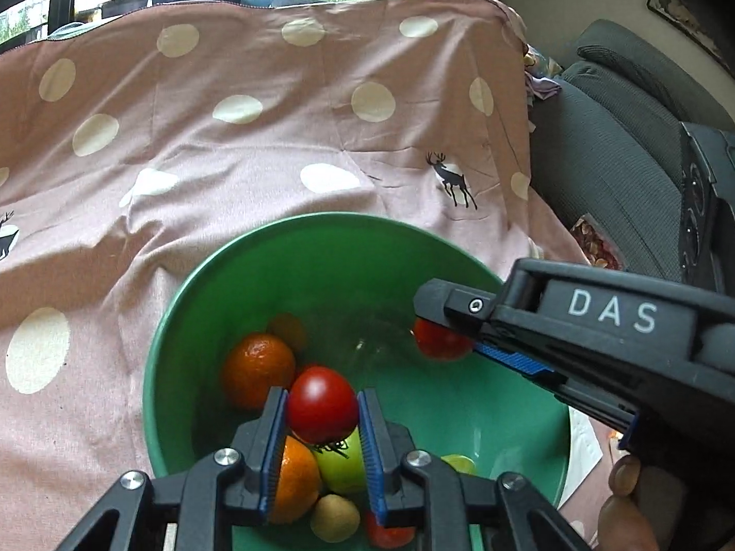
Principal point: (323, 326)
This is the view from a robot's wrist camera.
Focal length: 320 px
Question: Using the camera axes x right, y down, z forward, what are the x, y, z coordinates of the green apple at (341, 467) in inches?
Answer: (0.3, 2.8, 5.6)

